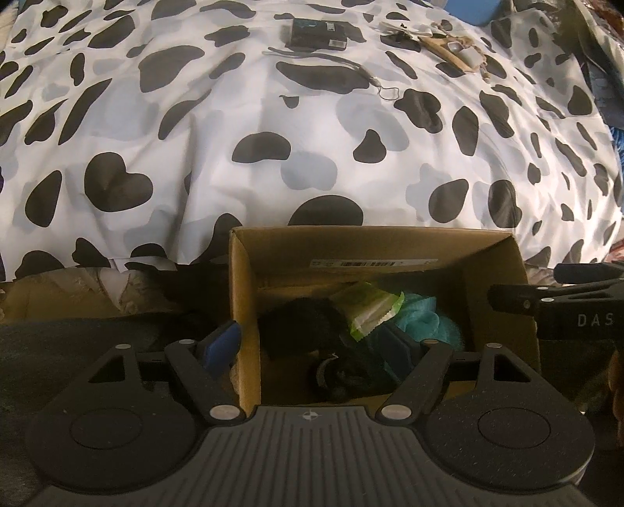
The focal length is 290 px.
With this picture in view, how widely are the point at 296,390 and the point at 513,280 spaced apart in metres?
0.24

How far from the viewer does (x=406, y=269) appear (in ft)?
0.95

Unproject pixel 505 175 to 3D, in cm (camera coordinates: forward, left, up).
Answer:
(28.9, -24.3, 10.5)

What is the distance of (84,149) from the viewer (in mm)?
197

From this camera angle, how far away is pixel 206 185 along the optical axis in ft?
0.73

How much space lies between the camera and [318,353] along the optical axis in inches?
10.45

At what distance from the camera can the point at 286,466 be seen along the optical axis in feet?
0.15

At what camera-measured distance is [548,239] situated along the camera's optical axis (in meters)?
0.33

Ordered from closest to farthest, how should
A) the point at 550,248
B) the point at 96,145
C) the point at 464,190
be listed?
1. the point at 96,145
2. the point at 464,190
3. the point at 550,248

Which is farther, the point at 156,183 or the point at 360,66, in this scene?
the point at 360,66

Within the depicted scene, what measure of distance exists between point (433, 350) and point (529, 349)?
0.21m

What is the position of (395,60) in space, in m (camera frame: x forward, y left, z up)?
(0.317, -0.118, 0.275)

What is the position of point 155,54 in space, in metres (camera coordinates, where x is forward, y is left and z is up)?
(0.241, 0.182, 0.243)

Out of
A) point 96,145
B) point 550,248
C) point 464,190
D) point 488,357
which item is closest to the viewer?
point 488,357

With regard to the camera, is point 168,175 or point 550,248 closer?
point 168,175

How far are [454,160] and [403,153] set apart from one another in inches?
2.71

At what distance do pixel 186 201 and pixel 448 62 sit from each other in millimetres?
429

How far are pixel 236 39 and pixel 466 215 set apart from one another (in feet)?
1.16

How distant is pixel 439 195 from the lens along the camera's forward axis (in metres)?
0.28

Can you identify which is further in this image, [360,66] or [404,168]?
[360,66]

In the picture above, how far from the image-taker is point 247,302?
0.22 meters

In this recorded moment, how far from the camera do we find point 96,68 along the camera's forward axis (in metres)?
0.23

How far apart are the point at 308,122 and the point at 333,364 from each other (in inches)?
8.86
